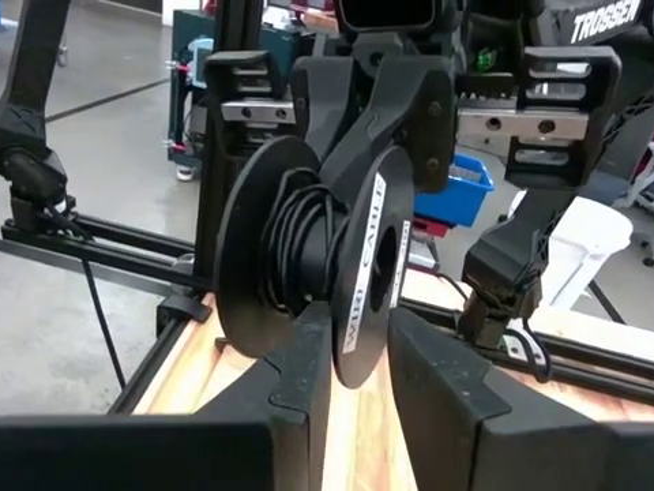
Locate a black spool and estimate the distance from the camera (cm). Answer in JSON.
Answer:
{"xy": [324, 253], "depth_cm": 12.6}

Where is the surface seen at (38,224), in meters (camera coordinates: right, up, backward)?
(-0.370, 0.027, -0.554)

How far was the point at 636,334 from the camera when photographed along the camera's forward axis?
2.312ft

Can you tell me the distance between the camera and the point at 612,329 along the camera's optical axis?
0.70 metres

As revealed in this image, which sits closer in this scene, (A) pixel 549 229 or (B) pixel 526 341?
(A) pixel 549 229

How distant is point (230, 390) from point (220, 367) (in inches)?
16.85

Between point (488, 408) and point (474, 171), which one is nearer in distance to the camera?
point (488, 408)

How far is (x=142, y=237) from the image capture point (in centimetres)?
60.6

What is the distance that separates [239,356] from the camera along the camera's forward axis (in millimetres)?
484

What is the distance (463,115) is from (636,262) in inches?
136.12

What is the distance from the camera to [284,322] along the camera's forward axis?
5.45 inches

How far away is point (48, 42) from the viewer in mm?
505

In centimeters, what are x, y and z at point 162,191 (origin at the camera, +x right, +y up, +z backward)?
(-86.4, 28.2, -229.8)

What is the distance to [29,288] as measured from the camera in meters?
1.53

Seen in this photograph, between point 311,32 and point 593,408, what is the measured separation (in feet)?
6.75

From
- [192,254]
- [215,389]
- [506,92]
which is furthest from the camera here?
[192,254]

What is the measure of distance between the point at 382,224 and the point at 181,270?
0.47 m

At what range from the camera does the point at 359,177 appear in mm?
152
